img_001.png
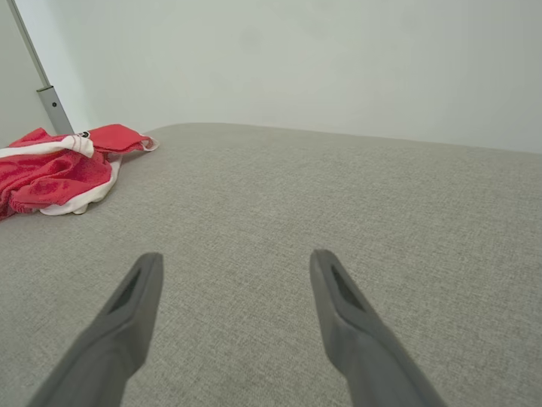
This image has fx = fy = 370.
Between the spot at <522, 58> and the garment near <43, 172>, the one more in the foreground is the garment near <43, 172>.
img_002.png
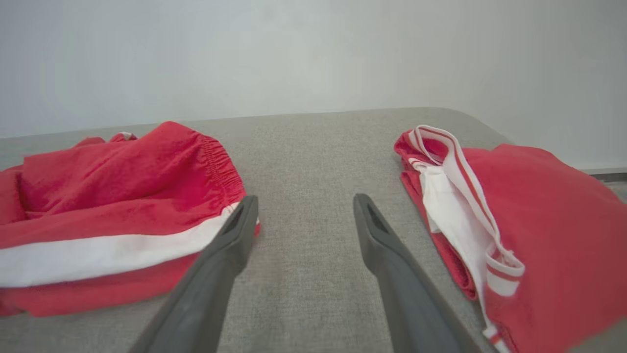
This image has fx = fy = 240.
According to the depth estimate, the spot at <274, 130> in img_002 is 0.336 metres from the camera.
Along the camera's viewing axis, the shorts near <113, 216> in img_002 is 0.152 metres out.
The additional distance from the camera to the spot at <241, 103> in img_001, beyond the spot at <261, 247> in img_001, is 0.468 metres.
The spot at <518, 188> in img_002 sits 0.185 metres from the camera.
